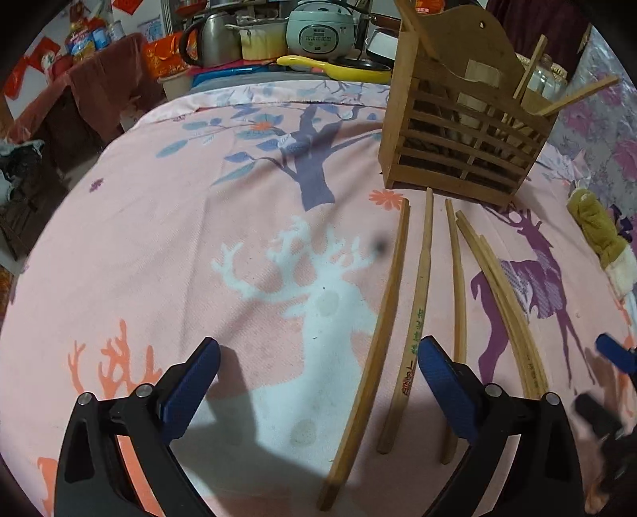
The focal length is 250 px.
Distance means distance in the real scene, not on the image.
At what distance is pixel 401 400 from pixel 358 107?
354 mm

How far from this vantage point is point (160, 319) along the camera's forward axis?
120 millimetres

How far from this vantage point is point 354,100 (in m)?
0.306

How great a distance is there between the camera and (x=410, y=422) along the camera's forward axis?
101mm

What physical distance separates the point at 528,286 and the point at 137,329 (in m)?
0.288

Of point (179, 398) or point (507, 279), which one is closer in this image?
point (179, 398)

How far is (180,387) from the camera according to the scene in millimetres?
70

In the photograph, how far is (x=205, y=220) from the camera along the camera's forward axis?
6.32 inches

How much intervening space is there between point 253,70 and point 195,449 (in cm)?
83.5

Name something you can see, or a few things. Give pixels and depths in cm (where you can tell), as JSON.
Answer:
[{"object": "slatted wooden holder", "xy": [457, 131], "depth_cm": 14.8}, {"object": "pink deer-print cloth", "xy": [179, 247], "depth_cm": 14.7}, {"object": "rice cooker", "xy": [320, 29]}, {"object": "yellow pan", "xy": [333, 69], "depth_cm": 40.4}, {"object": "kettle", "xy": [215, 38]}]

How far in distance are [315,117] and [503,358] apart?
1.029 ft

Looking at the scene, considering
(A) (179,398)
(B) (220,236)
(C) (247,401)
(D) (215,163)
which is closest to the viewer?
(A) (179,398)

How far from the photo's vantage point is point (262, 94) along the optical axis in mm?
306

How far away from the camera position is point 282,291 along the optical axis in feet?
0.444

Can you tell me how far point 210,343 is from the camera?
103mm

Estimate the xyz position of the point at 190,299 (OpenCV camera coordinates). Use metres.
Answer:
(-0.075, 0.017, 0.128)

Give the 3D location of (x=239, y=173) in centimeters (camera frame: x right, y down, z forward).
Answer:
(-6.9, -8.3, 19.0)

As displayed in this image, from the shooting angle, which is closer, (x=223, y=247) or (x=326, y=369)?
(x=326, y=369)
